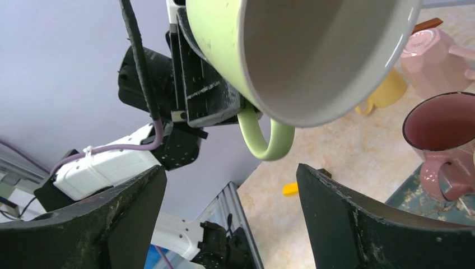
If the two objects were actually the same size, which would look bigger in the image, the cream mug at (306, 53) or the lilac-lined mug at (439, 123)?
the cream mug
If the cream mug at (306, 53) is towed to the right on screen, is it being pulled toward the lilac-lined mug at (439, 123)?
yes
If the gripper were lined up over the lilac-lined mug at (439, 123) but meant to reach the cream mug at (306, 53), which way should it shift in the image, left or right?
left
